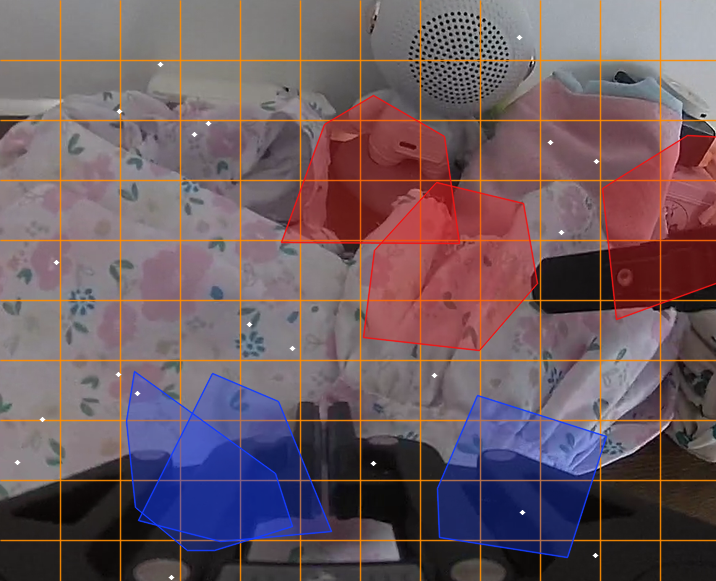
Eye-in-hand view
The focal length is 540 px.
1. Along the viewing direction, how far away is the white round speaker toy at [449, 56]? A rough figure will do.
23 cm
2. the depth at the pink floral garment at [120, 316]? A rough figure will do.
15 cm
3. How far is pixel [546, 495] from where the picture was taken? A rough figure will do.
8 cm
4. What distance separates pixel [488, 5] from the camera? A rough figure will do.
21 cm
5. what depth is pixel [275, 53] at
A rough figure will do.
27 cm
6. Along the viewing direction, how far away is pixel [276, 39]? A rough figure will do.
27 cm
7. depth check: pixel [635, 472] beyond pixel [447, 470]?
Yes
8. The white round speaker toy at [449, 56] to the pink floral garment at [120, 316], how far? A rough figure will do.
18 cm
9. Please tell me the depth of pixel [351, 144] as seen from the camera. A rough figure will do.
29 cm
